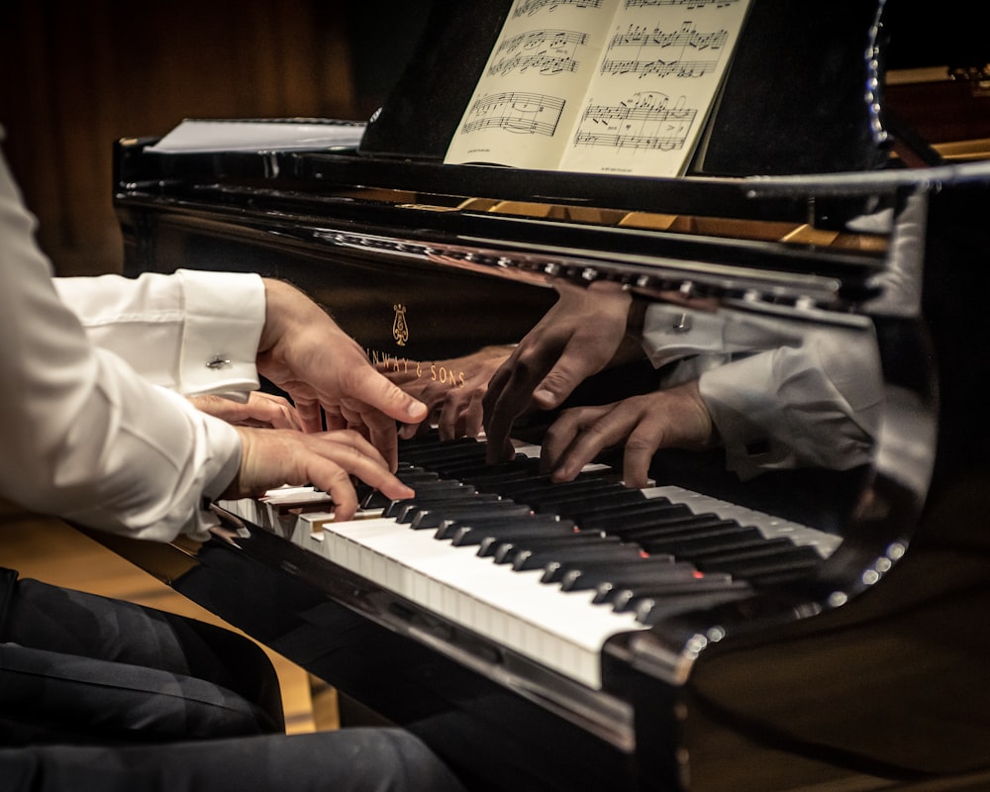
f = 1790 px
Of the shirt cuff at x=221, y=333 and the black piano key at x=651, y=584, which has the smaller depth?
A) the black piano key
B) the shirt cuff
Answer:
A
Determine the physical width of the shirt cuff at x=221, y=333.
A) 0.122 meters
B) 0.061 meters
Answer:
B
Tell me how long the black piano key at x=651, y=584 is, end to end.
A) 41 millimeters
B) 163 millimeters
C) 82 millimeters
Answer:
C
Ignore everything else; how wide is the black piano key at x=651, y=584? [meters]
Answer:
0.009 meters
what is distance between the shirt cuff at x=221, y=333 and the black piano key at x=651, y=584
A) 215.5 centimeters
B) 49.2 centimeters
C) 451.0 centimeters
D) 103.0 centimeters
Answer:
B
